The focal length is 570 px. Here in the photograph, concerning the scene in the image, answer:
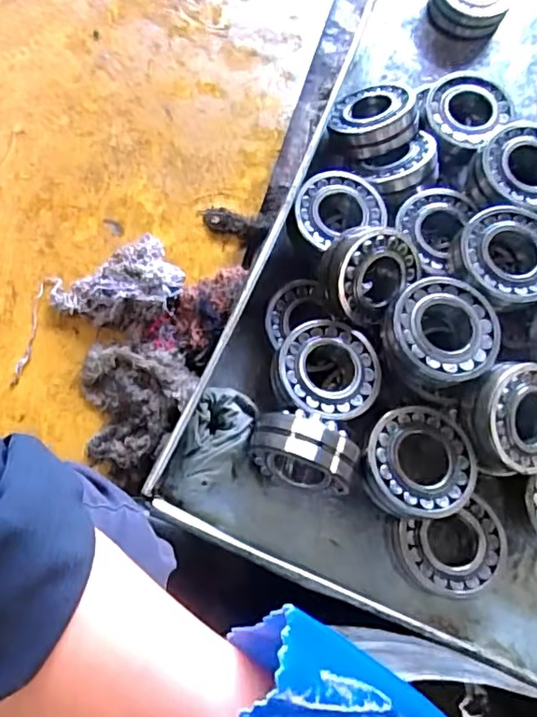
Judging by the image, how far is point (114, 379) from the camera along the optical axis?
0.788 m

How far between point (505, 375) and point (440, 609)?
27.2 cm

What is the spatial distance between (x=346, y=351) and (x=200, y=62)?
651 mm

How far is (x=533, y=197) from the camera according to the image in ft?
2.218

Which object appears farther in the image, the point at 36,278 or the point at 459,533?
the point at 36,278

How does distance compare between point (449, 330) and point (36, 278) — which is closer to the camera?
point (449, 330)

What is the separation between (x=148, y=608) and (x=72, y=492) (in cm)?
6.4

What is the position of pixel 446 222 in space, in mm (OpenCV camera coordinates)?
(215, -172, 732)

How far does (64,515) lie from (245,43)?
96.8cm

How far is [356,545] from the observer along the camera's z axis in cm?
69.4

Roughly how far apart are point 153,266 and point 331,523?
0.417 m

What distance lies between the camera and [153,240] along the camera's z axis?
0.846 meters

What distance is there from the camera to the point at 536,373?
25.45 inches

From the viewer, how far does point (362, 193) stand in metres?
0.710

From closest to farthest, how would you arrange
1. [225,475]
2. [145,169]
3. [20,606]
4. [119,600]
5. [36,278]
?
[20,606] < [119,600] < [225,475] < [36,278] < [145,169]

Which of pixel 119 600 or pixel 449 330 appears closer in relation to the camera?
pixel 119 600

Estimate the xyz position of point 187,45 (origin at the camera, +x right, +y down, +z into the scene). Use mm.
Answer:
(-154, -578, 992)

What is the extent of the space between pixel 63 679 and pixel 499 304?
576mm

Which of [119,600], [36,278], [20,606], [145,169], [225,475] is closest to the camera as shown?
[20,606]

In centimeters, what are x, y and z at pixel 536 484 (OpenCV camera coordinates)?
(28.7, 13.4, 68.5)

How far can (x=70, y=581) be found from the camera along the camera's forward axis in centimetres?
24.5

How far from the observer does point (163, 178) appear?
35.80 inches

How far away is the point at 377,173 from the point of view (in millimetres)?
720
